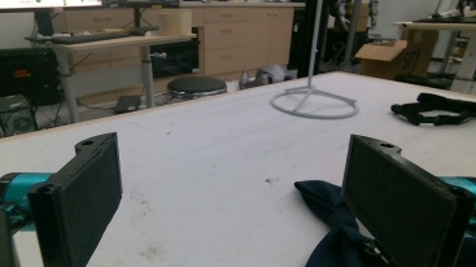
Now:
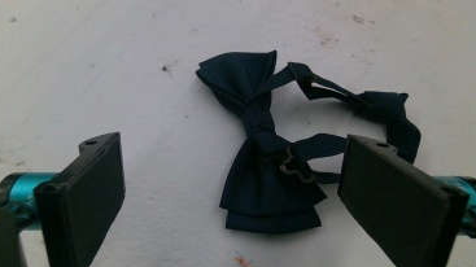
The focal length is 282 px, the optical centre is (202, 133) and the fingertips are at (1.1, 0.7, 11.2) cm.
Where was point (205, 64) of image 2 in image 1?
[302, 181]
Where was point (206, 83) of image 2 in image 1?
[301, 191]
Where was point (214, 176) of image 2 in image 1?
[297, 256]
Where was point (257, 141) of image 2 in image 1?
[344, 230]
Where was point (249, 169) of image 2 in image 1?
[333, 251]
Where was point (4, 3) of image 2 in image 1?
[166, 125]
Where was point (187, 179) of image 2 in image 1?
[273, 250]
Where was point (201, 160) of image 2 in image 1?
[287, 241]
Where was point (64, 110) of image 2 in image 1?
[185, 183]
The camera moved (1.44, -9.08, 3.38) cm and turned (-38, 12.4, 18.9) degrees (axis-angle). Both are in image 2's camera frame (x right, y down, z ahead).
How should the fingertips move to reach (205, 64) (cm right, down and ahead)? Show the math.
Match in image 1: (302, 181)
Lens distortion: small
With the camera's turn undone = (302, 181) rotated by (38, -12.4, -18.9) degrees = (223, -44)
Shift in y = -44 - 64 = -108 px
Pixels from centre = -44 - 133 = -177 px
Depth = (focal length * move down - pixels from centre * move ahead) / shift = (282 * (-9.08) - (-177) * 3.38) / (-108) = (-2560.56 - (-598.26)) / (-108) = -1962.3 / (-108) = 18.2 cm
Right of the camera = (x - centre x) * depth / focal length = (205 - 202) * 18.2 / 282 = 0.2 cm
Down from the camera = (y - centre y) * depth / focal length = (64 - 133) * 18.2 / 282 = -4.5 cm
From the fingertips = (right, down, depth) - fingertips = (0.2, -4.5, 18.2) - (1.1, 0.7, 11.2) = (-0.9, -5.2, 7.0) cm
Would closing now pinch that exact spot? no
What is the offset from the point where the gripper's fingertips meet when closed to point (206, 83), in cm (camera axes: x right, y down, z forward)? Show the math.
Match in image 1: (301, 191)
Lens distortion: small
With the camera's turn undone = (301, 191) rotated by (38, -12.4, -18.9) degrees = (224, -31)
Shift in y = -31 - 83 = -114 px
Pixels from centre = -31 - 133 = -164 px
Depth = (focal length * move down - pixels from centre * move ahead) / shift = (282 * (-9.08) - (-164) * 3.38) / (-114) = (-2560.56 - (-554.32)) / (-114) = -2006.24 / (-114) = 17.6 cm
Right of the camera = (x - centre x) * depth / focal length = (206 - 202) * 17.6 / 282 = 0.2 cm
Down from the camera = (y - centre y) * depth / focal length = (83 - 133) * 17.6 / 282 = -3.1 cm
From the fingertips = (right, down, depth) - fingertips = (0.2, -3.1, 17.6) - (1.1, 0.7, 11.2) = (-0.9, -3.8, 6.4) cm
Would closing now pinch that exact spot? no
